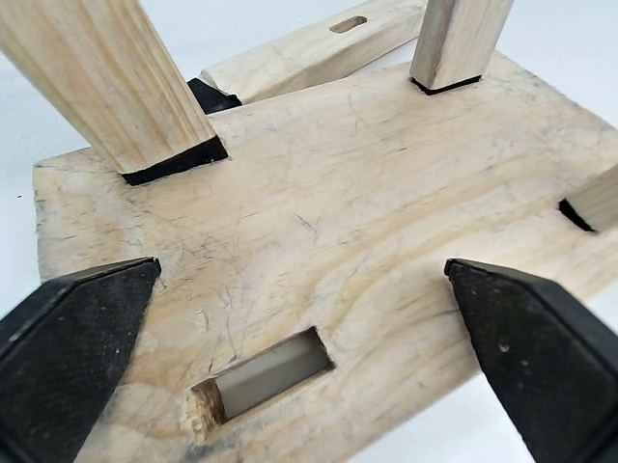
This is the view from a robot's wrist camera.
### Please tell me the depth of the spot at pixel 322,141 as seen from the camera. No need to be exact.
13 cm

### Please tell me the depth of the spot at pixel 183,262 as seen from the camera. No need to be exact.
10 cm

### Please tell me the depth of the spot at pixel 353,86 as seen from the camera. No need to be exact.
14 cm

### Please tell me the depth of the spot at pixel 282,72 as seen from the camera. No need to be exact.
17 cm

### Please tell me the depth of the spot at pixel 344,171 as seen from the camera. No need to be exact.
12 cm

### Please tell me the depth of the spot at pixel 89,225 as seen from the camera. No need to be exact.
11 cm

